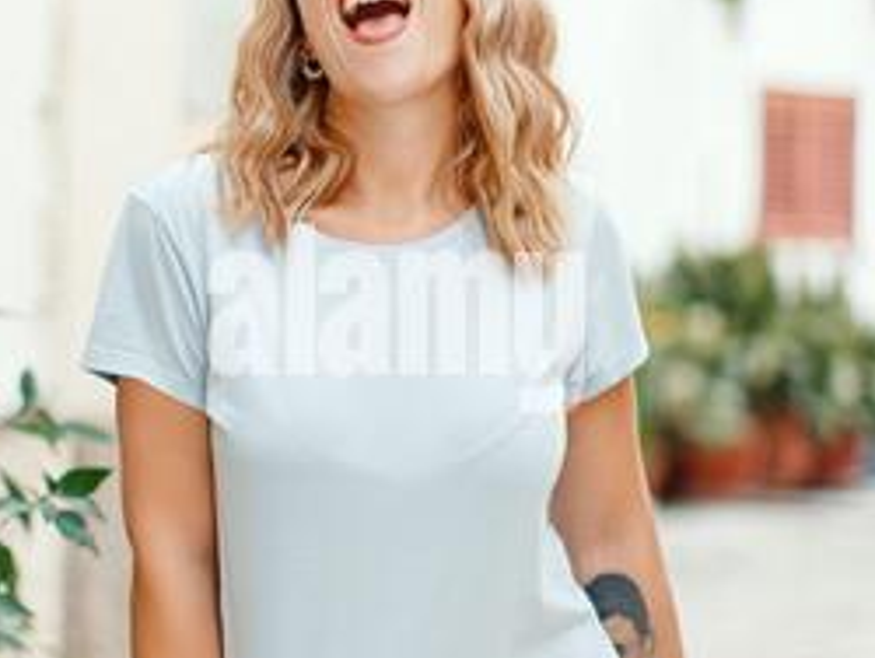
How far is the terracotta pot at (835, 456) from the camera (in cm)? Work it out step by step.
Endpoints: (838, 432), (838, 488)
True span ≈ 26.9 cm
Span in the image = 488 − 432 = 56 px
Focal length ≈ 3340 px
Distance from the camera = focal length × true span ÷ span in the image = 3340 × 26.9 ÷ 56 = 1604.4 cm
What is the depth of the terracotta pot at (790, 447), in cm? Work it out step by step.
Endpoints: (787, 412), (792, 492)
True span ≈ 37.4 cm
Span in the image = √((792 − 787)² + (492 − 412)²) = 80 px
Distance from the camera = focal length × true span ÷ span in the image = 3340 × 37.4 ÷ 80 = 1561.5 cm
